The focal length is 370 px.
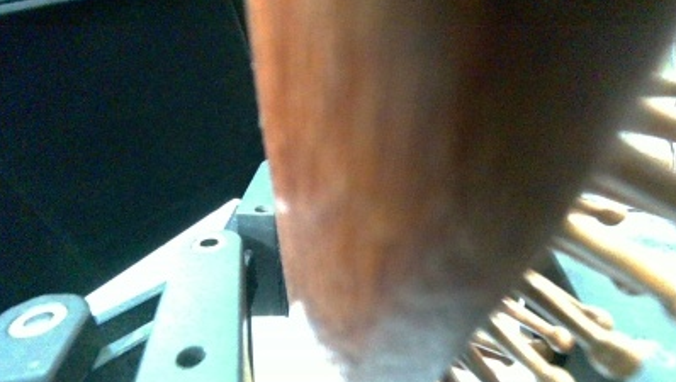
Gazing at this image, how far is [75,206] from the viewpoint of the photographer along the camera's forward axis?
3.506 feet

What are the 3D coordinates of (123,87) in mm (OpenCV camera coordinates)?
(-593, -286, 1022)

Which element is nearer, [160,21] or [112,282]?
[112,282]

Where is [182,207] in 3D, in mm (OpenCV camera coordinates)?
(-511, 56, 1222)

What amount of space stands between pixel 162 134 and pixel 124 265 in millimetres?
442

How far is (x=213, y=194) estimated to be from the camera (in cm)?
126.2

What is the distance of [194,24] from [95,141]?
0.43m

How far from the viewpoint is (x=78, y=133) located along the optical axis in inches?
39.87

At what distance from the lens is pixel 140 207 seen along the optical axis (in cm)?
115.6

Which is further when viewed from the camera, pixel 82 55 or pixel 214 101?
pixel 214 101

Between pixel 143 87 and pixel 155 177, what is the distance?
0.27 meters

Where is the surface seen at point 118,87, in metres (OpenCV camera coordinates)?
(-0.603, -0.284, 1.016)

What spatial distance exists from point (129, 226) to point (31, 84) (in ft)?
1.51

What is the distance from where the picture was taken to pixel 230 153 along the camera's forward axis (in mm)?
1250

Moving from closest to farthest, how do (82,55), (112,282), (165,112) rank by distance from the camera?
(112,282) → (82,55) → (165,112)

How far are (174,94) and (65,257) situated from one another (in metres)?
0.58

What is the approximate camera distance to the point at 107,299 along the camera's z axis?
43.9 centimetres

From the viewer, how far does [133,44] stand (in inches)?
39.21

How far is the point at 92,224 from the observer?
3.623ft

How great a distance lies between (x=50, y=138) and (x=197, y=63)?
437 millimetres

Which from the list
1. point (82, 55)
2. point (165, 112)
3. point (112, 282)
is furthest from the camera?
point (165, 112)

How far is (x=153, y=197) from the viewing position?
1.17m

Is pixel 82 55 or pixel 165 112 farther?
pixel 165 112
